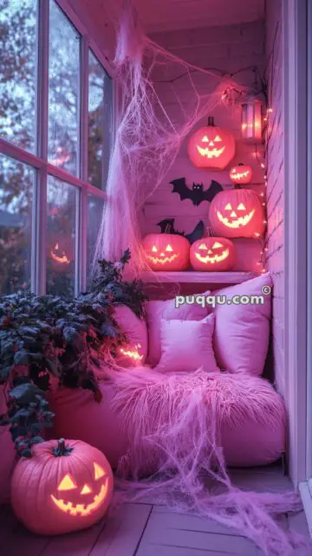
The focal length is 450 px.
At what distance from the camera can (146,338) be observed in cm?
260

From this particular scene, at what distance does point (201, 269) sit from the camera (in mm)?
2898

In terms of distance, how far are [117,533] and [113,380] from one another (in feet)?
2.21

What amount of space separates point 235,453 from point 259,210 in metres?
1.55

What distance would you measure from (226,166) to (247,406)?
179 centimetres

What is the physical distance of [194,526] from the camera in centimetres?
147

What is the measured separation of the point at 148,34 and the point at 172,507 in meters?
3.09

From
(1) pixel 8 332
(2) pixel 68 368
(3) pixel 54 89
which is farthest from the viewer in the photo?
(3) pixel 54 89

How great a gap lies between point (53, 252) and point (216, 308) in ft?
3.36

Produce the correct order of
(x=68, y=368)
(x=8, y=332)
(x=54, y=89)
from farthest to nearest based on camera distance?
1. (x=54, y=89)
2. (x=68, y=368)
3. (x=8, y=332)

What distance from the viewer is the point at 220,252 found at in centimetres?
285

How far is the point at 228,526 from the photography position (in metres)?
1.46

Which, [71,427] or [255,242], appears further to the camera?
[255,242]

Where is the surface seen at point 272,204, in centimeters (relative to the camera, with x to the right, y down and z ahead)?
(65, -41, 249)

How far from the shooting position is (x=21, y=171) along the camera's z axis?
1768mm

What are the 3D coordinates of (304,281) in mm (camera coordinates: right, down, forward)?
(557, 11, 1677)

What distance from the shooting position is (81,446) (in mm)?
1538

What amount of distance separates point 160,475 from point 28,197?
4.09ft

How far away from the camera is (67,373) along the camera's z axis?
1.76m

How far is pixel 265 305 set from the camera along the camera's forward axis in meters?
2.45

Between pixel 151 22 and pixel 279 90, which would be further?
pixel 151 22

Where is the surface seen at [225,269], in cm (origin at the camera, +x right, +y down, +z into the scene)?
(45, -5, 289)

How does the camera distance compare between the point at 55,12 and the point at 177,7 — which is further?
the point at 177,7
